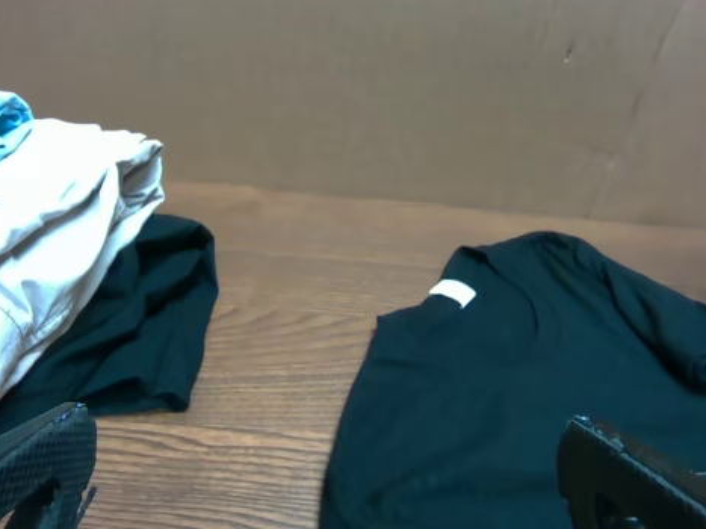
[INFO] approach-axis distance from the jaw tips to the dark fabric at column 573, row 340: 26.5 centimetres
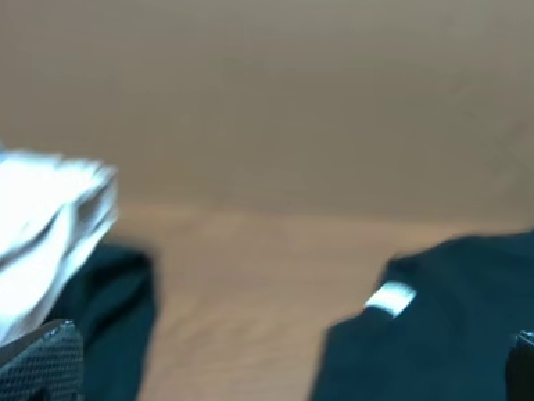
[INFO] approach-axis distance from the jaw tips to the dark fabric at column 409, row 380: 18.7 centimetres
